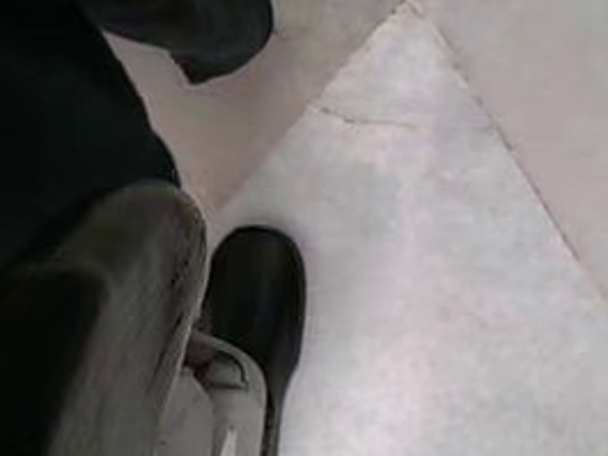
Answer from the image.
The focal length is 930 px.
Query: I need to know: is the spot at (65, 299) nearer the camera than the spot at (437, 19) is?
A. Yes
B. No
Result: A.
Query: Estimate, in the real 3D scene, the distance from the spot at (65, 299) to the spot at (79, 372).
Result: 7 millimeters
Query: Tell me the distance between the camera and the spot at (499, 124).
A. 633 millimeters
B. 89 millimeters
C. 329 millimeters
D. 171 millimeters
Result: A.
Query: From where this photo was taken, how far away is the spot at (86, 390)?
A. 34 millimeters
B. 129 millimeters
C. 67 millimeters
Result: C.
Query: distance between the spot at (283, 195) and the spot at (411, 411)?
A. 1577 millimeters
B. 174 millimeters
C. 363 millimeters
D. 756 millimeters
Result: B.
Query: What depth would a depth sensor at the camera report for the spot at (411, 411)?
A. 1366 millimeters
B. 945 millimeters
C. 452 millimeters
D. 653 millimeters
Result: D.
